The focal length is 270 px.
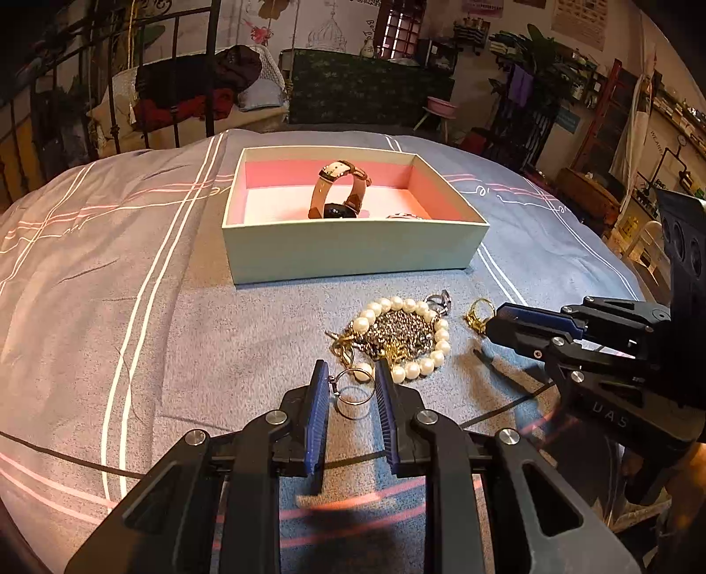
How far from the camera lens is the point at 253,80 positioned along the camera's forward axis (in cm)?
114.4

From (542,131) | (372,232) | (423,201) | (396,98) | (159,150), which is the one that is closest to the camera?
(372,232)

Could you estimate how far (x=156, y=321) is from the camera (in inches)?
6.01

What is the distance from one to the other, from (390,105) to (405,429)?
117.11 inches

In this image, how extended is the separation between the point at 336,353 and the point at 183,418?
0.09 metres

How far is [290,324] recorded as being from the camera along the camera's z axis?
0.16m

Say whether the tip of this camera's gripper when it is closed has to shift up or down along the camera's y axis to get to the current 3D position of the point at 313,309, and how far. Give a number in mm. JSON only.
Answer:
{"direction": "up", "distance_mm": 27}

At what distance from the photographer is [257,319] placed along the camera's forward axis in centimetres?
16.2

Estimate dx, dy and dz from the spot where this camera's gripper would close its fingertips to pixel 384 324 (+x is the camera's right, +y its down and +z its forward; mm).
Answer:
(20, -18, 37)

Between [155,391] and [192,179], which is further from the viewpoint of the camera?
[192,179]

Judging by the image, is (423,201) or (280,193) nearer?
(280,193)

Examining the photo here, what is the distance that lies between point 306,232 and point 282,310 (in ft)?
0.17

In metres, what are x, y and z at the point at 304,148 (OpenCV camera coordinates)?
(-0.051, -0.156, 0.251)

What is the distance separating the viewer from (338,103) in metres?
2.03

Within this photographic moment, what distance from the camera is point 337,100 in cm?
200.7

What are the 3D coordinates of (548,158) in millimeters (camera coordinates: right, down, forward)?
(1881, -1338, 1832)

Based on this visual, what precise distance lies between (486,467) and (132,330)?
8.34 inches

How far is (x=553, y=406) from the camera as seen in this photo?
0.458 ft

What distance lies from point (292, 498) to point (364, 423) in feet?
0.17

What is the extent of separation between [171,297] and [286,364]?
0.11m

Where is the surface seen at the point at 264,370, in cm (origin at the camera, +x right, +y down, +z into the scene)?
(-4.7, 3.9, 13.7)

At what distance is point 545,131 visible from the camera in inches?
67.77

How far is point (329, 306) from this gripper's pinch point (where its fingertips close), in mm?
58

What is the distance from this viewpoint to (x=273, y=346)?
150 mm

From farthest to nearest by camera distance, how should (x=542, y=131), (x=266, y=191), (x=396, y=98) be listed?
1. (x=396, y=98)
2. (x=542, y=131)
3. (x=266, y=191)

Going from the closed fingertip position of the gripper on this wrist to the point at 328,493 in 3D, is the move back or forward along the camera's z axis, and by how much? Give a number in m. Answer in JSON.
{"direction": "back", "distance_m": 0.031}

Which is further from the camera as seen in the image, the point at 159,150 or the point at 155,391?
the point at 159,150
